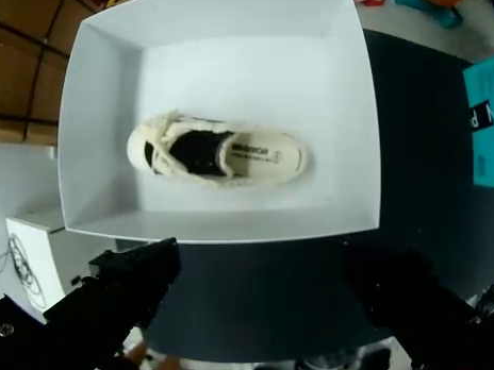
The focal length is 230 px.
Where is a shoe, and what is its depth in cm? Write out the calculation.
Pixel: (215, 153)
Edge pixels: (211, 185), (222, 122)
Size in pixels = sqrt((222 - 211)^2 + (185 - 122)^2) = 64 px
Physical size ≈ 7.6 cm
Distance from the camera = focal length * physical size / size in pixels = 230 * 7.6 / 64 = 27.3 cm
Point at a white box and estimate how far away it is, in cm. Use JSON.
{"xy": [269, 52], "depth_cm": 33.9}
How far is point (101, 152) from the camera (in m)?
0.293
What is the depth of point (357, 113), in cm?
24.7
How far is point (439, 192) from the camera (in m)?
0.350
